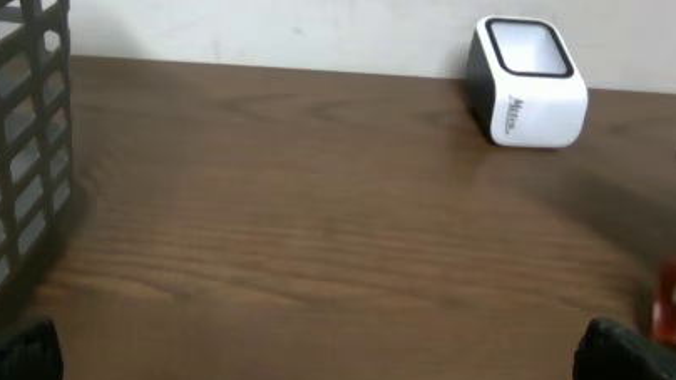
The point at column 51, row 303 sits 0.306 m from the camera.
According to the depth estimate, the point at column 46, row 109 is 0.272 m from the camera.
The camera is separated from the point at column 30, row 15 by 0.241 m.
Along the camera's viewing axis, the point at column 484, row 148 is 0.504 m out.
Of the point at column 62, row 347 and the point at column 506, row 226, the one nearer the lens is the point at column 62, row 347.
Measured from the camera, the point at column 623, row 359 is 0.087 m away.
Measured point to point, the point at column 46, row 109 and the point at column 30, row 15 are 0.051 m apart.
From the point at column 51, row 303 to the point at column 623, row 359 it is 0.304 m.
